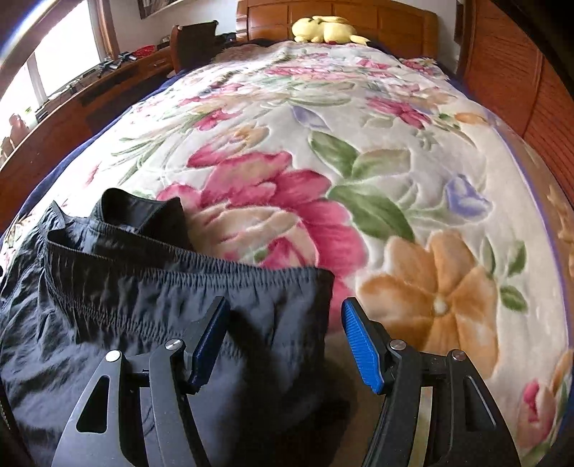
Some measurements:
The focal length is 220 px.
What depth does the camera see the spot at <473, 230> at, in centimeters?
The depth is 22.0 cm.
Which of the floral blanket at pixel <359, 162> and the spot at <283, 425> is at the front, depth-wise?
I'd say the spot at <283, 425>.
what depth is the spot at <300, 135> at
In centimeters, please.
The camera is 34.9 cm from the spot at <300, 135>.
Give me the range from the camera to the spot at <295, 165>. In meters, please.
It's roughly 0.297 m from the lens.
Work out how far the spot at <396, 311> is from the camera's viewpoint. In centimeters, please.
Its depth is about 16.4 cm.
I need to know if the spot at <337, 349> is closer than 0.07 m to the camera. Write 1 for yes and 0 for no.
0
